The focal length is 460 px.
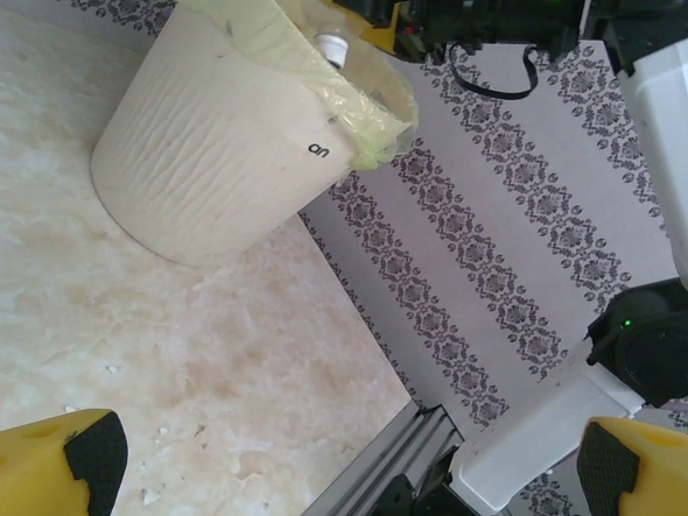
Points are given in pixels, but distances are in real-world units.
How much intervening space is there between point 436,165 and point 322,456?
0.491 m

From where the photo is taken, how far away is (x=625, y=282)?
655 millimetres

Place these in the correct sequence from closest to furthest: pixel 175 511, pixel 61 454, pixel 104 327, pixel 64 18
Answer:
pixel 61 454 → pixel 175 511 → pixel 104 327 → pixel 64 18

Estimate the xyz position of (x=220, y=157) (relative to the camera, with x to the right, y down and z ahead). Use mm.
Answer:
(-116, -94, 435)

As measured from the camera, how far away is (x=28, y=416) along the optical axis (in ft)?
1.129

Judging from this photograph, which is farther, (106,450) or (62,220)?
(62,220)

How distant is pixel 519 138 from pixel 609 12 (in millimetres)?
414

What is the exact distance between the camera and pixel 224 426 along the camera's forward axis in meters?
0.464

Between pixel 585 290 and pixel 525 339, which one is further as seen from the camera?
pixel 525 339

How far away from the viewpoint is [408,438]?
2.276 feet

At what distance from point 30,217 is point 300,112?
280 millimetres

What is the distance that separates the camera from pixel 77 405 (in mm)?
374

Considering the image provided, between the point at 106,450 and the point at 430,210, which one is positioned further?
the point at 430,210

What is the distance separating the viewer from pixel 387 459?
627mm

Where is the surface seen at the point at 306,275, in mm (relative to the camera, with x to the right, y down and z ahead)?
(-60, 28, 732)

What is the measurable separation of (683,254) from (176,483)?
44.8 cm

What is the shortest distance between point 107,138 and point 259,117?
0.210 m

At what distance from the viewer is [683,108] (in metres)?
0.303

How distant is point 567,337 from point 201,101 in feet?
2.009

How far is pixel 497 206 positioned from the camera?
2.404 feet

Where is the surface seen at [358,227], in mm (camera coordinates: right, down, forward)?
(28, -56, 858)

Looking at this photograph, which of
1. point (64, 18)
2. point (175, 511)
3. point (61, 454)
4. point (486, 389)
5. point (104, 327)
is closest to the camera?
point (61, 454)

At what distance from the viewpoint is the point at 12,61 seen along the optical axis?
0.534 m
